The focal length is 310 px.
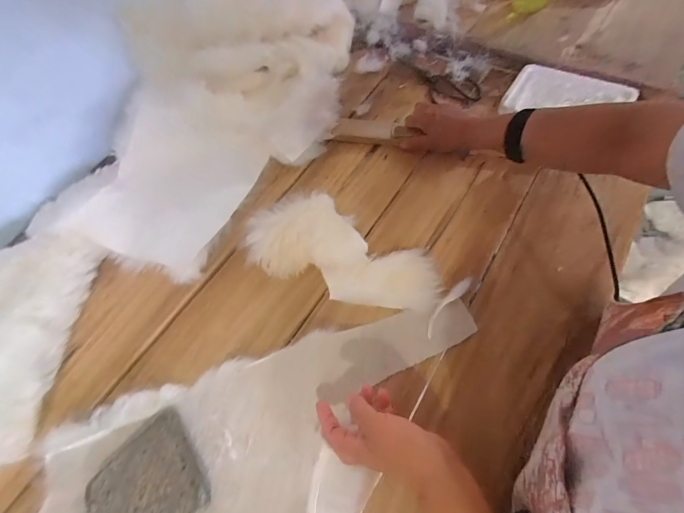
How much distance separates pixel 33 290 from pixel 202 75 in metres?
0.466

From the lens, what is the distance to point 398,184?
0.550 metres

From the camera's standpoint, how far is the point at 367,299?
1.492ft

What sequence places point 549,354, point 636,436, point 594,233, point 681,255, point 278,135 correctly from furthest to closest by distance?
point 681,255, point 278,135, point 594,233, point 549,354, point 636,436

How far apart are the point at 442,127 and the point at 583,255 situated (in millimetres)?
292

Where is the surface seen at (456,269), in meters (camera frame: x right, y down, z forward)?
(0.167, 0.018, 0.455)

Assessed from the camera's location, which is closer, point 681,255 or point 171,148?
point 171,148

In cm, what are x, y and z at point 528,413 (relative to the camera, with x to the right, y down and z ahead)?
(22.7, 19.0, 37.9)

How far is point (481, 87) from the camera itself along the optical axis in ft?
2.083

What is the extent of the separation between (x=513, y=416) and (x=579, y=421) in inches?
6.51

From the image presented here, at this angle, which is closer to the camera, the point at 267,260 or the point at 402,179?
the point at 267,260

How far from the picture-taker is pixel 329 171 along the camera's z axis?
22.84 inches

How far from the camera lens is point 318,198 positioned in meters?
0.543

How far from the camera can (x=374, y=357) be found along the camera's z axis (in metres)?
0.421

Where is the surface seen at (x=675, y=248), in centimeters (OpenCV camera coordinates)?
(138.4, -3.4, 129.4)

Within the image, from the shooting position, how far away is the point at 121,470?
1.219 ft

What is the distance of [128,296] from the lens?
51.7cm

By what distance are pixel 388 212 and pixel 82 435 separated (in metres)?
0.534

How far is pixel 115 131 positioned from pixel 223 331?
18.50 inches

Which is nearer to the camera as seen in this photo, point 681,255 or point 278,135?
point 278,135

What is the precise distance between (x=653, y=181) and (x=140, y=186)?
75.0cm

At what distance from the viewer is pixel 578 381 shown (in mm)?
252

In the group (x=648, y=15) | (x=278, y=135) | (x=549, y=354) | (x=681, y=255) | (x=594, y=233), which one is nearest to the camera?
(x=549, y=354)
